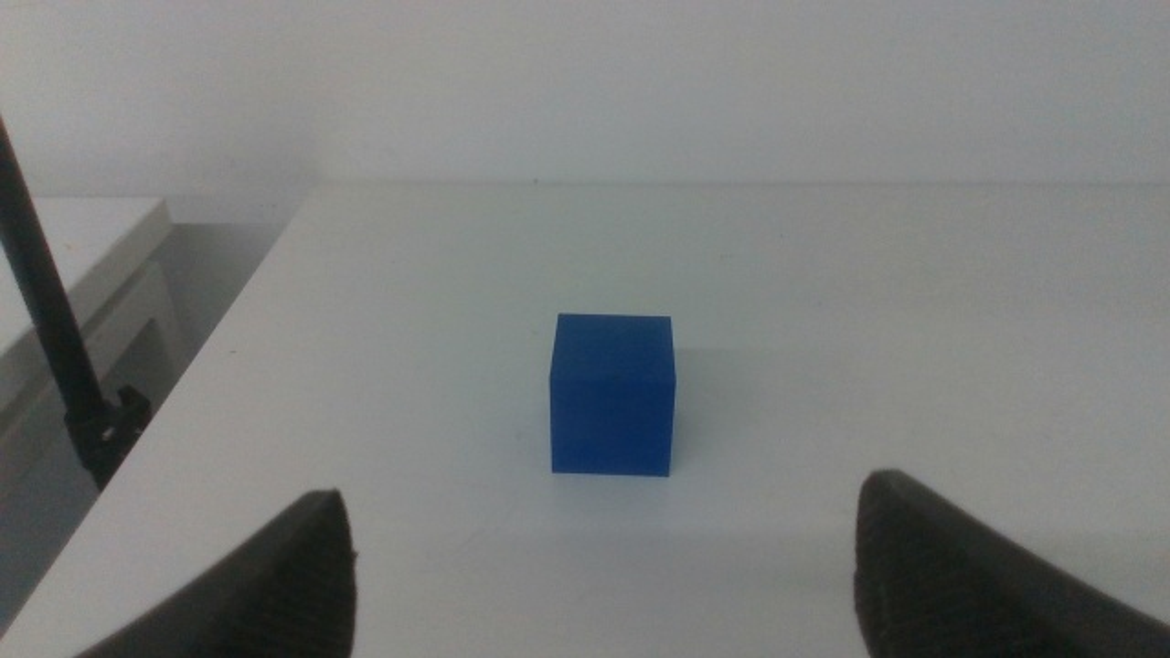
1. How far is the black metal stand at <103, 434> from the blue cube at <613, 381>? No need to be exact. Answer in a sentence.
The blue cube at <613, 381> lies at a distance from the black metal stand at <103, 434> of about 0.32 m.
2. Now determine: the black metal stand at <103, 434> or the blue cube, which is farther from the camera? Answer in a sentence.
As for the black metal stand at <103, 434> and the blue cube, the farther away is the black metal stand.
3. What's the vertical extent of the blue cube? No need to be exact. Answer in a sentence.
The blue cube rises 0.05 m from the table.
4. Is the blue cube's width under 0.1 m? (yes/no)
Yes
